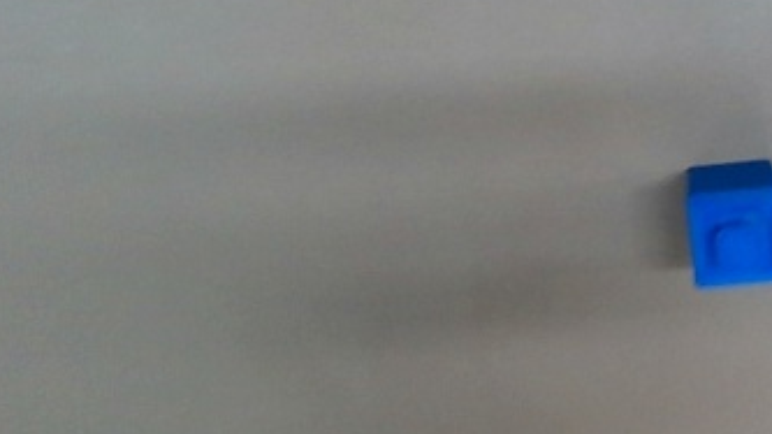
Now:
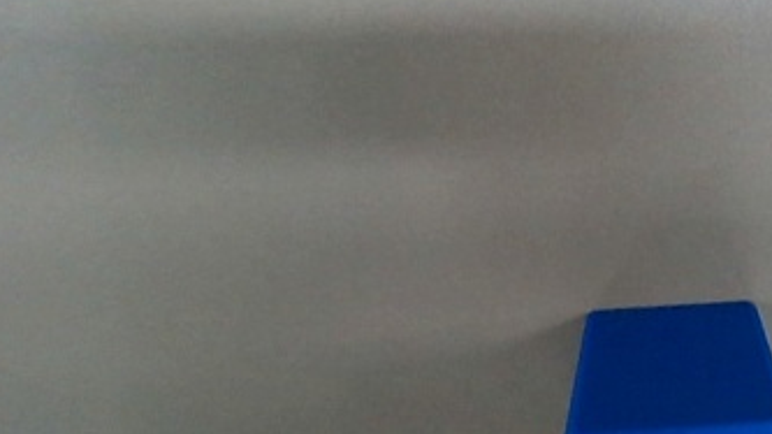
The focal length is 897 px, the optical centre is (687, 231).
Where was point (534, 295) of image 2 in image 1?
[664, 158]
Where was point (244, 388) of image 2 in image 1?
[524, 209]
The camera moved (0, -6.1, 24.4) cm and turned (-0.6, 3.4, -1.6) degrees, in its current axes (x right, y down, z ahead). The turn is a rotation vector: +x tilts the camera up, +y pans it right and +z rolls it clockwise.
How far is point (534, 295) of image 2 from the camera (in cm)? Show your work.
Same point in image 1: (664, 158)
Lens distortion: small
With the camera's turn undone = (664, 158) rotated by (0.6, -3.4, 1.6) degrees = (613, 147)
Parallax in y = 147 - 295 = -148 px
Pixels from centre = 147 - 231 = -84 px
Depth = (focal length * move down - pixels from centre * move ahead) / parallax = (897 * (-6.1) - (-84) * 24.4) / (-148) = (-5471.7 - (-2049.6)) / (-148) = -3422.1 / (-148) = 23.1 cm
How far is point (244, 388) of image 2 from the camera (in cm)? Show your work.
Same point in image 1: (524, 209)
Lens distortion: small
With the camera's turn undone = (524, 209) rotated by (0.6, -3.4, 1.6) degrees = (469, 194)
Parallax in x = 469 - 244 = 225 px
Pixels from centre = 469 - 687 = -218 px
Depth = (focal length * move right - pixels from centre * move ahead) / parallax = (897 * 0 - (-218) * 24.4) / 225 = (0 - (-5319.2)) / 225 = 5319.2 / 225 = 23.6 cm
